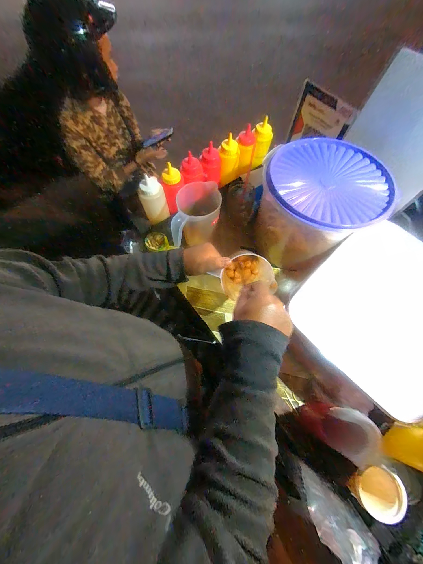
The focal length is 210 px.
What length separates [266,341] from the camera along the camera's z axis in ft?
0.99

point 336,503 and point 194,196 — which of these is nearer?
point 336,503

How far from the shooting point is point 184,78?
1550mm

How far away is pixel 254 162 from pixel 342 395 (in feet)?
2.08

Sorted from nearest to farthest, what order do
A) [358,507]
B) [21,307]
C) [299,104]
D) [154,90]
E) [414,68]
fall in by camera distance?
[21,307]
[358,507]
[414,68]
[299,104]
[154,90]

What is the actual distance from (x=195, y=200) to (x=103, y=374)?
1.463 ft

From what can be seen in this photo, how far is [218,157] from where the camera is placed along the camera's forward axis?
0.53 m

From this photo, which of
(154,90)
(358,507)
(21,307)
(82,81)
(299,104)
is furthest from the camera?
(154,90)

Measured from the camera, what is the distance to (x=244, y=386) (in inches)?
11.20

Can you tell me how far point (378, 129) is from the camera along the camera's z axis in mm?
463

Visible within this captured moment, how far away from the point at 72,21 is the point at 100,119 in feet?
0.92

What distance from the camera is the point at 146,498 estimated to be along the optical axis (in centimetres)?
18.2

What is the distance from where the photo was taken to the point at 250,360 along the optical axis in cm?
29.8

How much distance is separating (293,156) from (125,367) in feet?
1.67

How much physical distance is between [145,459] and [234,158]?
2.052ft

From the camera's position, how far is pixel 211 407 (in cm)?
28.9

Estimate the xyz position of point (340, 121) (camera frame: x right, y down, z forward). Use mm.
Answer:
(302, -376, 494)

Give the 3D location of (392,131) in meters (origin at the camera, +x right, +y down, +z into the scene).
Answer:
(0.388, -0.323, 0.452)

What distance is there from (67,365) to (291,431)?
1.492 ft

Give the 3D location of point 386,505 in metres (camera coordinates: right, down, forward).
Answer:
(0.272, 0.349, 0.328)

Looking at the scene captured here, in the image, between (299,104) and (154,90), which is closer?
(299,104)

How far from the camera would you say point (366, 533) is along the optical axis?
337 millimetres
